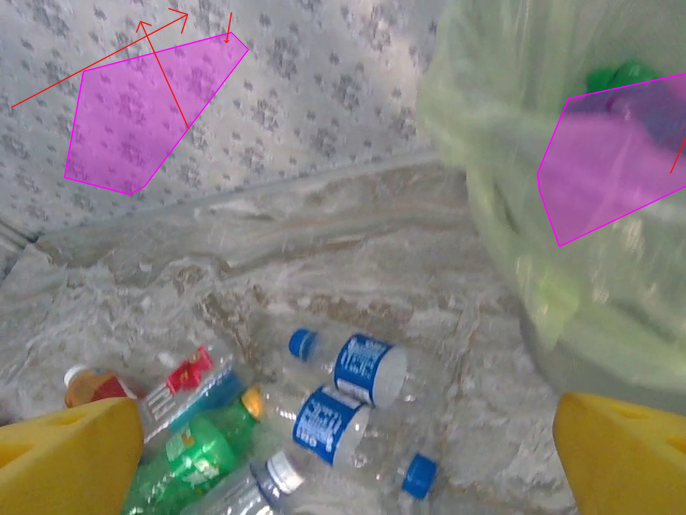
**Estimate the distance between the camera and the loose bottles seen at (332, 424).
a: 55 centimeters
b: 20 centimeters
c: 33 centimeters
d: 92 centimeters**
c

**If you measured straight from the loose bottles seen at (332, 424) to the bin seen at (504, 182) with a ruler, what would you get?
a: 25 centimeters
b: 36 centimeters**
a

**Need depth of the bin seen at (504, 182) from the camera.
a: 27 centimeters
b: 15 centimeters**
b

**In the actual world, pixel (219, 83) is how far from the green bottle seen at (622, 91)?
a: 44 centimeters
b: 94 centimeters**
a

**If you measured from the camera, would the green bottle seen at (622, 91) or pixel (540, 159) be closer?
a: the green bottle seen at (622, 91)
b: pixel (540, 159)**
b

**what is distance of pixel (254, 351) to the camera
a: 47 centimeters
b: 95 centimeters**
a

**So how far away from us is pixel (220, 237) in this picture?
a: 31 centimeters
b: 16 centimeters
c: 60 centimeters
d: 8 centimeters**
c

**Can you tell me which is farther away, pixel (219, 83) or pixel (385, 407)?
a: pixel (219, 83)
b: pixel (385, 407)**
a

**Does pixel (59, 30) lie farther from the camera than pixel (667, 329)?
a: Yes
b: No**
a

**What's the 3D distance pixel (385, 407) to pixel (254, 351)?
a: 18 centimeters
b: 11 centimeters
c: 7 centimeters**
a

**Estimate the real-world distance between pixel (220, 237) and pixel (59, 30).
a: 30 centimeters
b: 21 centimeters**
a

